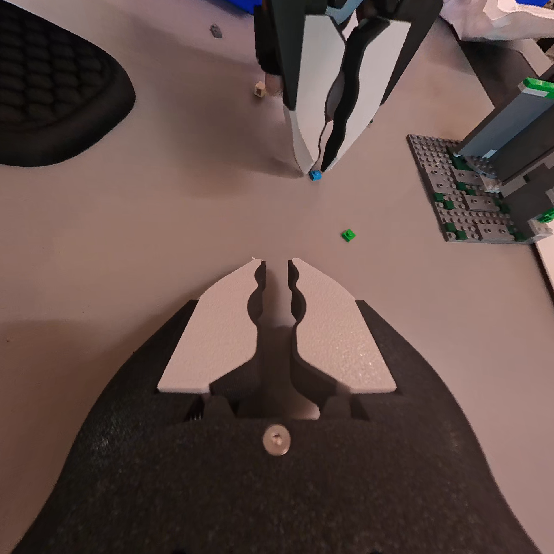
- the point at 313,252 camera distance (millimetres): 176
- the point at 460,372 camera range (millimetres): 161
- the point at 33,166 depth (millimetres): 158
